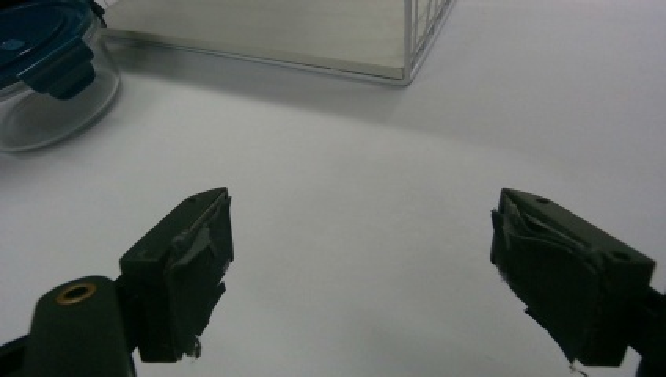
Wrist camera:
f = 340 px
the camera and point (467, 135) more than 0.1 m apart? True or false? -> true
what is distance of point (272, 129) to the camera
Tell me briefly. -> The camera is separated from point (272, 129) by 0.246 m.
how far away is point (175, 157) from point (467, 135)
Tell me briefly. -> Point (467, 135) and point (175, 157) are 0.201 m apart.
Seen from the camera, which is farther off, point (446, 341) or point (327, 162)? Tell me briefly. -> Looking at point (446, 341) and point (327, 162), the one further back is point (327, 162).
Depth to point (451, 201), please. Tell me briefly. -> Point (451, 201) has a depth from the camera of 0.189 m.
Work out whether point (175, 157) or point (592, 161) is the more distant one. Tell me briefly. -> Of the pair point (175, 157) and point (592, 161), the one farther out is point (175, 157).
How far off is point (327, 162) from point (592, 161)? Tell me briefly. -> From point (592, 161) to point (327, 162) it is 0.152 m.
